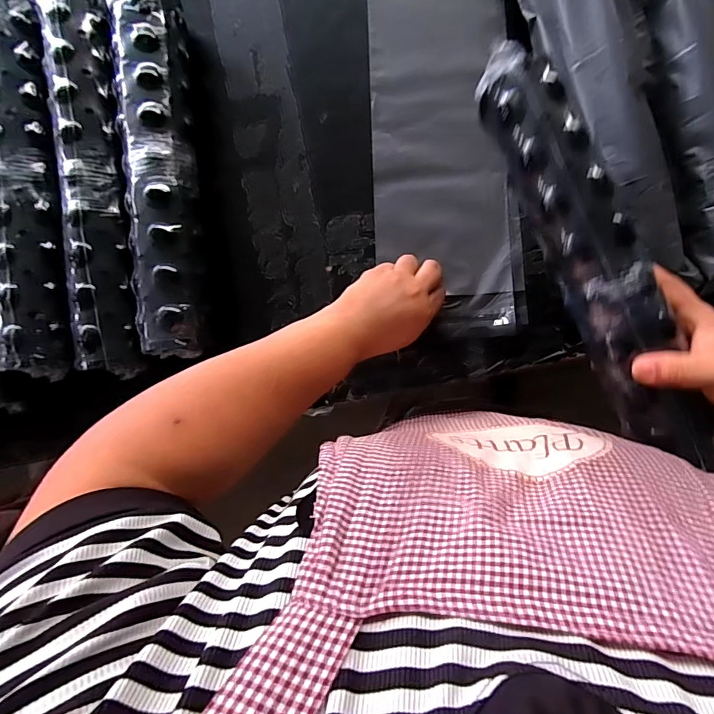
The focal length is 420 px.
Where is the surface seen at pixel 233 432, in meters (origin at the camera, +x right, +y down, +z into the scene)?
(-0.091, 0.057, 0.333)

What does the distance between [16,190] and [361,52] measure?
0.399 m

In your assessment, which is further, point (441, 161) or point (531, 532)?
point (441, 161)

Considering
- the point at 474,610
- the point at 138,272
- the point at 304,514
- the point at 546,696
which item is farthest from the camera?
the point at 138,272

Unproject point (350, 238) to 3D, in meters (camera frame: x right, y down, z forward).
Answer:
(-0.004, -0.138, 0.486)

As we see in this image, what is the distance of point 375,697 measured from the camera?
16.2cm

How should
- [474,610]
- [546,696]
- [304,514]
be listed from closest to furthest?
[546,696]
[474,610]
[304,514]

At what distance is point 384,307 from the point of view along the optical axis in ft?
1.276

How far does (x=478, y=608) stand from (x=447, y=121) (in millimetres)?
481

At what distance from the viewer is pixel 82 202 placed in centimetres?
45.4

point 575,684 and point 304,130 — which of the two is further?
point 304,130

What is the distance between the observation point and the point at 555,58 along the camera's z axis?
1.369 feet

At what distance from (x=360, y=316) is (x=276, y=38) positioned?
0.374 metres

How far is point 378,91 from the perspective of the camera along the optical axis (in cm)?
48.2

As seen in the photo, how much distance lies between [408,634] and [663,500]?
16.4cm

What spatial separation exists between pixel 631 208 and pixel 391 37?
1.111 ft

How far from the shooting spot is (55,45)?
0.457m

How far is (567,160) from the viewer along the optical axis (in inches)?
12.12

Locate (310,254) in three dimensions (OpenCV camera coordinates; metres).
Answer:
(-0.050, -0.120, 0.493)

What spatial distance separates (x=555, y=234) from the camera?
0.330 m

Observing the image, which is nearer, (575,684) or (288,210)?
(575,684)

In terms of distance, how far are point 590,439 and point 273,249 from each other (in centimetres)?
38.6

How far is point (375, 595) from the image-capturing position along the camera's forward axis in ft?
0.631
